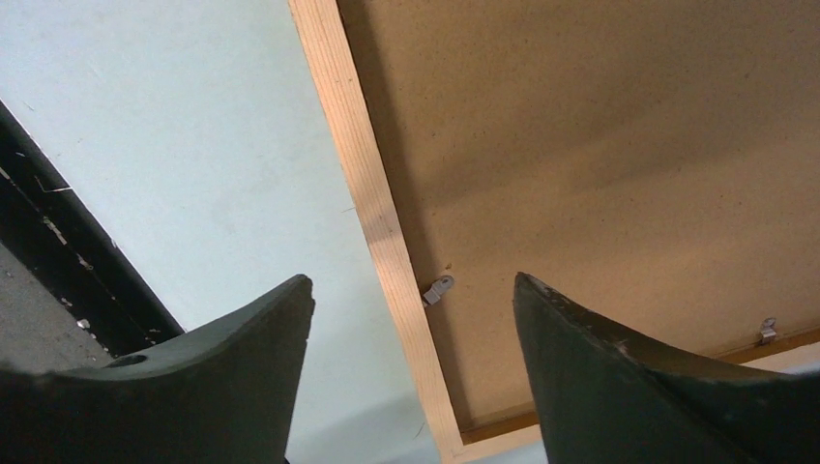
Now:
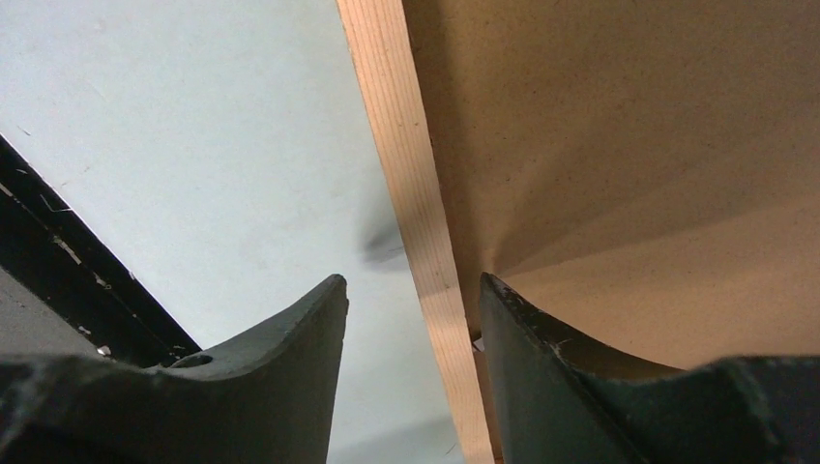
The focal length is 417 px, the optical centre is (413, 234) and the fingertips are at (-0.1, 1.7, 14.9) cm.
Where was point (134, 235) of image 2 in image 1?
[118, 204]
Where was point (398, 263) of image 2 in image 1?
[351, 224]
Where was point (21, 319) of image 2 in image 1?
[8, 291]
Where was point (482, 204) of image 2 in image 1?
[414, 158]
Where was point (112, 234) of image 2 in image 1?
[98, 201]
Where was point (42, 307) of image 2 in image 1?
[28, 277]
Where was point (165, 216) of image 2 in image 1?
[146, 183]
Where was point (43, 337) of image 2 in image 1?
[27, 310]
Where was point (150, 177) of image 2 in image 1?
[134, 147]
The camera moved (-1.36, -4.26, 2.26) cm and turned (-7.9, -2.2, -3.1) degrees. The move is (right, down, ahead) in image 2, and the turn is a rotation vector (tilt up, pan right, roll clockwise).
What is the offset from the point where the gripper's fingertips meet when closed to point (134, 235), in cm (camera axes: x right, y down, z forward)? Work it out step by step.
Same point in image 1: (118, 204)
Lens distortion: small
Corrected for the turn = (118, 204) rotated by (7.9, 2.2, 3.1) degrees = (139, 131)
Disparity in y = 131 - 235 = -104 px
Pixels from centre = 131 - 234 = -103 px
Depth = (focal length * move down - pixels from centre * move ahead) / disparity = (417 * (-4.26) - (-103) * 2.26) / (-104) = (-1776.42 - (-232.78)) / (-104) = -1543.64 / (-104) = 14.8 cm
Right of the camera = (x - centre x) * depth / focal length = (134 - 413) * 14.8 / 417 = -9.9 cm
Down from the camera = (y - centre y) * depth / focal length = (235 - 234) * 14.8 / 417 = 0.0 cm
From the fingertips = (right, down, depth) - fingertips = (-9.9, 0.0, 14.8) - (-0.1, 1.7, 14.9) = (-9.8, -1.7, -0.1) cm
Between the fingers? no
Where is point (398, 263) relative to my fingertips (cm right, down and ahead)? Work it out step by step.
Same point in image 1: (351, 224)
Lens distortion: small
Corrected for the turn = (351, 224) rotated by (7.9, 2.2, 3.1) degrees = (369, 163)
Disparity in y = 163 - 263 = -100 px
Pixels from centre = 163 - 234 = -71 px
Depth = (focal length * move down - pixels from centre * move ahead) / disparity = (417 * (-4.26) - (-71) * 2.26) / (-100) = (-1776.42 - (-160.46)) / (-100) = -1615.96 / (-100) = 16.2 cm
Right of the camera = (x - centre x) * depth / focal length = (398 - 413) * 16.2 / 417 = -0.6 cm
Down from the camera = (y - centre y) * depth / focal length = (263 - 234) * 16.2 / 417 = 1.1 cm
From the fingertips = (right, down, depth) - fingertips = (-0.6, 1.1, 16.2) - (-0.1, 1.7, 14.9) = (-0.5, -0.6, 1.3) cm
Between the fingers? maybe
